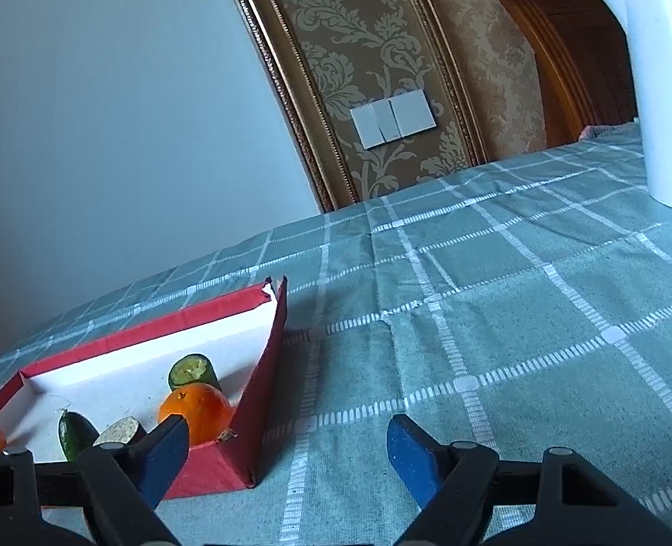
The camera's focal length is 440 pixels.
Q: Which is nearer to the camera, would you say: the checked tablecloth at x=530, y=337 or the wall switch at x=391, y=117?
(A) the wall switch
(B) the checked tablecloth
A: B
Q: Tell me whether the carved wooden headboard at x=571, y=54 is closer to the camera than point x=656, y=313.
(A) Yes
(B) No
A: B
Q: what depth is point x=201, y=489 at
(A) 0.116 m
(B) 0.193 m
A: B
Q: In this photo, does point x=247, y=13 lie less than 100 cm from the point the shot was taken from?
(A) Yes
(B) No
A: A
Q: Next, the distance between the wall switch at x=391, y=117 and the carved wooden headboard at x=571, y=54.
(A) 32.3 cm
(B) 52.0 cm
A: B
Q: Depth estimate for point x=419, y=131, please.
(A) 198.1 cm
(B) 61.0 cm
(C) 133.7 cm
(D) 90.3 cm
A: D
